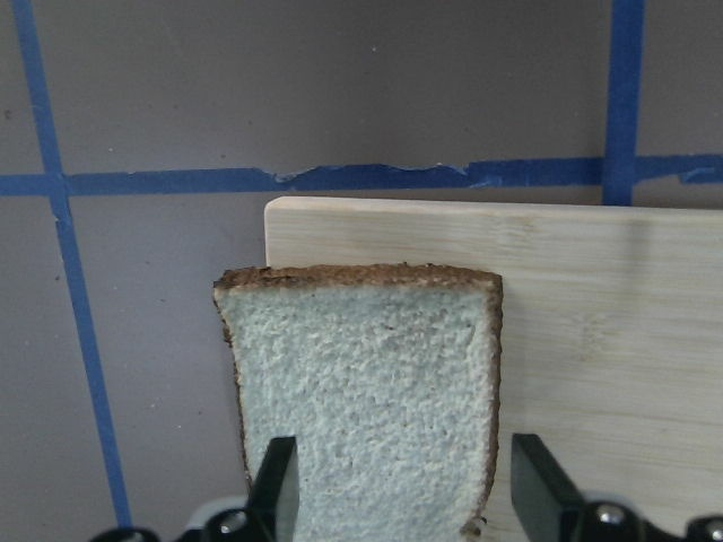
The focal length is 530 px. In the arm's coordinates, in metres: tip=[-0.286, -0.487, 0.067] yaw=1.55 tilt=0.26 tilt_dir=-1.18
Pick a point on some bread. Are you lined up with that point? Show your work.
Bread: at (369, 361)
Going straight down, the gripper lands at: (417, 412)
Error right in the picture ≈ -0.016 m
Error up in the picture ≈ 0.019 m
Picture right, in the arm's axes = (cos(yaw), sin(yaw)) = (cos(1.55), sin(1.55)) = (0.021, 1.000)
Picture up, in the arm's axes = (-sin(yaw), cos(yaw)) = (-1.000, 0.021)
Move = error right · picture right + error up · picture up = -0.016 · (0.021, 1.000) + 0.019 · (-1.000, 0.021) = (-0.019, -0.016) m
Target = tip + move = (-0.286, -0.487) + (-0.019, -0.016) = (-0.305, -0.503) m
Length of the move = √((-0.019)² + (-0.016)²) = 0.025 m
Lined up (within 0.02 m)? 0.025 ≥ 0.02, so no
